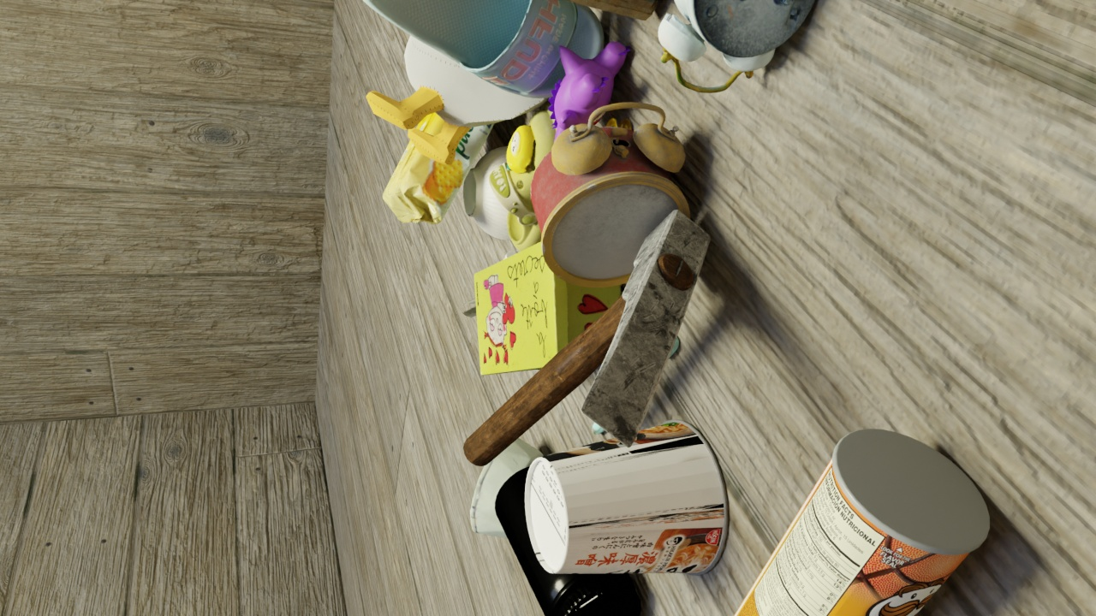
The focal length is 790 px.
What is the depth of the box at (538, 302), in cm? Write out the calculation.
Edges: (474, 294), (620, 294)
True size ≈ 14.9 cm
Apparent size = 620 − 474 = 146 px
Distance from the camera = focal length × true size ÷ apparent size = 790 × 14.9 ÷ 146 = 80.6 cm
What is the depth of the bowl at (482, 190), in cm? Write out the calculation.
Edges: (498, 147), (501, 240)
True size ≈ 11.4 cm
Apparent size = √((501 − 498)² + (240 − 147)²) = 93 px
Distance from the camera = focal length × true size ÷ apparent size = 790 × 11.4 ÷ 93 = 96.8 cm
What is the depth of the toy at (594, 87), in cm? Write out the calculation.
Edges: (563, 47), (563, 130)
True size ≈ 7.5 cm
Apparent size = 130 − 47 = 83 px
Distance from the camera = focal length × true size ÷ apparent size = 790 × 7.5 ÷ 83 = 71.4 cm
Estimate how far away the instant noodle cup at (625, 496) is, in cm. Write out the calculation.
Edges: (523, 501), (728, 501)
True size ≈ 16.1 cm
Apparent size = 728 − 523 = 205 px
Distance from the camera = focal length × true size ÷ apparent size = 790 × 16.1 ÷ 205 = 62.0 cm
